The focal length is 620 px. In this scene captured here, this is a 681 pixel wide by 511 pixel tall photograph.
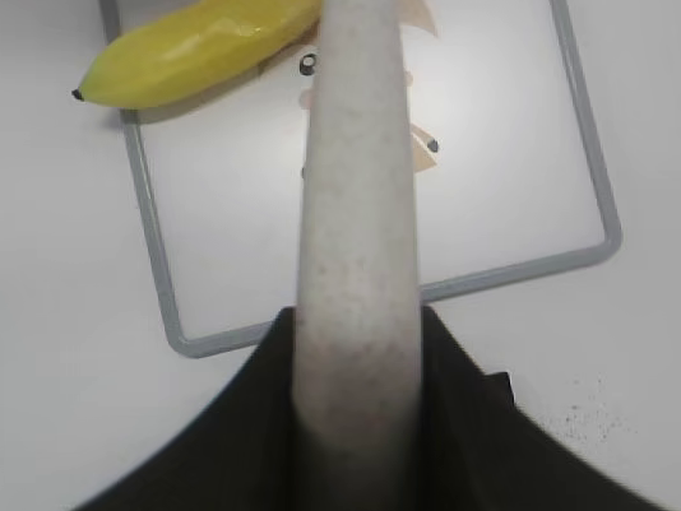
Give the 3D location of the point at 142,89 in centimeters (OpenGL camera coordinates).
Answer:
(-8.7, 7.3, -27.8)

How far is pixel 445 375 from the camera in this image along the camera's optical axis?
91mm

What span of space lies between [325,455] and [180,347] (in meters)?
0.230

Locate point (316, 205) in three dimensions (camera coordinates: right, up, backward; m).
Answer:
(-0.004, 0.008, -0.095)

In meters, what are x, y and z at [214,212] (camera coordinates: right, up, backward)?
(-0.060, 0.021, -0.301)

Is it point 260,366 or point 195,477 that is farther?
point 260,366

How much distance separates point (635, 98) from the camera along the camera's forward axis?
293 mm

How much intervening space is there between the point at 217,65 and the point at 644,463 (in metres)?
0.269

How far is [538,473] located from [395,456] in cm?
2.3

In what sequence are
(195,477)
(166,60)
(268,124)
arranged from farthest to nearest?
1. (268,124)
2. (166,60)
3. (195,477)

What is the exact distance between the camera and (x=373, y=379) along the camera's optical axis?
87 millimetres

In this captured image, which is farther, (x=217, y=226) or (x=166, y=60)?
(x=217, y=226)

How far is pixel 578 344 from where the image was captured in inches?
11.63

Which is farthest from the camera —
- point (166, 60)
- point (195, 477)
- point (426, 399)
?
point (166, 60)

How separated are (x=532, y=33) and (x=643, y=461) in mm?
208

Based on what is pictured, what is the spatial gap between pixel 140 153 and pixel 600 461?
0.262 metres

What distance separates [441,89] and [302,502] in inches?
9.51

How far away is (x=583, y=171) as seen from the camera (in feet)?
0.952

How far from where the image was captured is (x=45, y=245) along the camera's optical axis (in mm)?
312

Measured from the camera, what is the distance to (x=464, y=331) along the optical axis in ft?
0.981

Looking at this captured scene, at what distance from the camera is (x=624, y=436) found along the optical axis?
0.295 m

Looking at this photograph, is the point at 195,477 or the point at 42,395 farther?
the point at 42,395

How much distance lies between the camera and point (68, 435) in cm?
31.2
